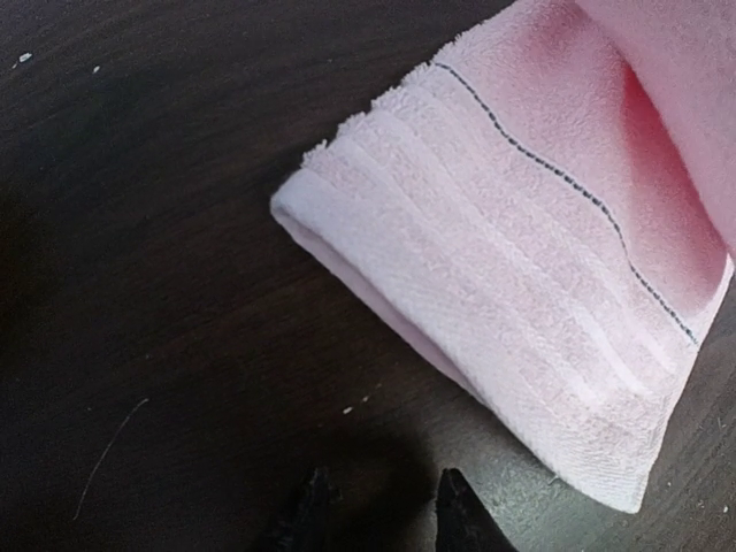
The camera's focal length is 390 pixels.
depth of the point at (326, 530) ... 9 cm
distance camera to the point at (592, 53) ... 12 cm
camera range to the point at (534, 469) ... 10 cm
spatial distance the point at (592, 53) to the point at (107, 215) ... 19 cm
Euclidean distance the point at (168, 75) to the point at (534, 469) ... 18 cm
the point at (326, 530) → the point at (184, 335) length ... 7 cm
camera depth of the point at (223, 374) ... 10 cm
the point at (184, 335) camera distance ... 10 cm
